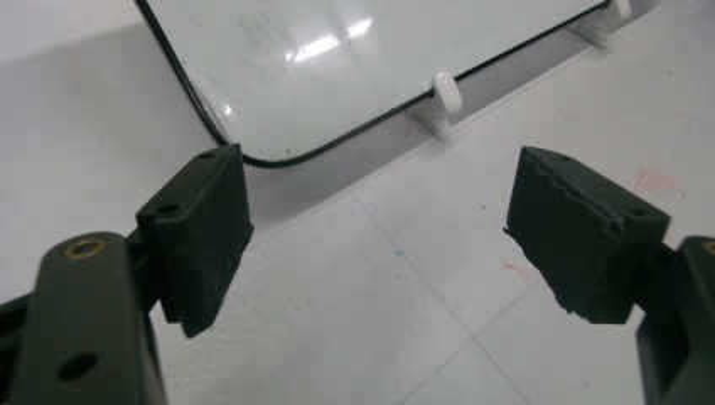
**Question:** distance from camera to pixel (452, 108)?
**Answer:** 19.4 centimeters

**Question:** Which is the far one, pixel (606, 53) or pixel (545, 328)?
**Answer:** Pixel (606, 53)

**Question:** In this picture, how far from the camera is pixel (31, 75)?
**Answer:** 22.7 centimeters

